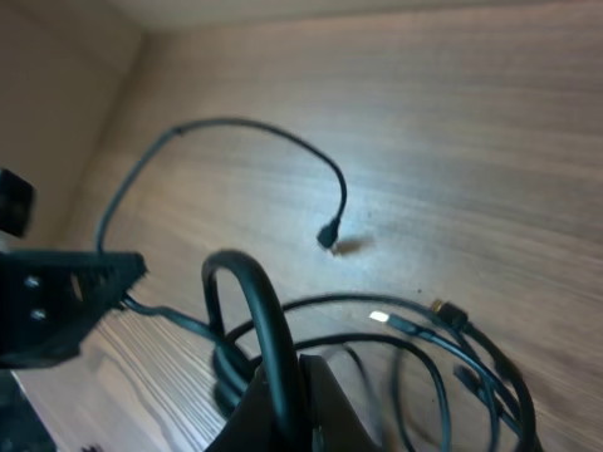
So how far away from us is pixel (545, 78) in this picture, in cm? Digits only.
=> 39.2
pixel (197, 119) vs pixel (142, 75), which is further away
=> pixel (142, 75)
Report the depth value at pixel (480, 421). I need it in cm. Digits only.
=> 34.7
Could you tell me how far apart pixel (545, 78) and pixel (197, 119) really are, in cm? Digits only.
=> 51.8
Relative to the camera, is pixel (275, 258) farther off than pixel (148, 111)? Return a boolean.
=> false
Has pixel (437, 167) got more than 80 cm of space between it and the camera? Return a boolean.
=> false
